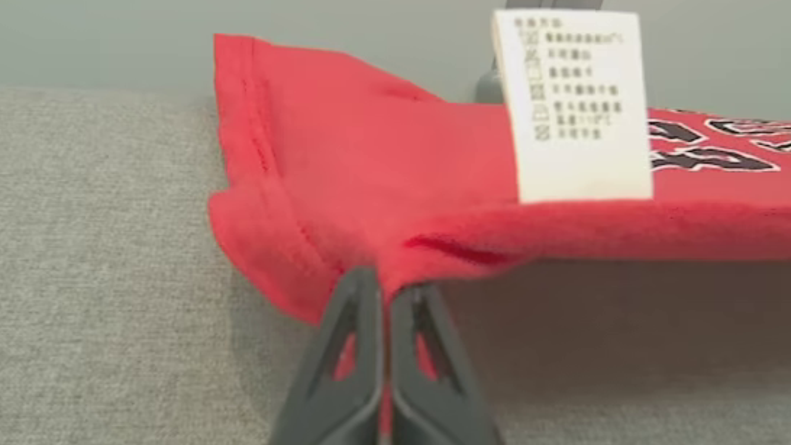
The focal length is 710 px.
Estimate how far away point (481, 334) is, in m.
0.19
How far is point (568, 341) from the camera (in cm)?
19.2
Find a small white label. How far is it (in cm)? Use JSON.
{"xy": [567, 50], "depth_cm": 10.3}
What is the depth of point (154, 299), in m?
0.19
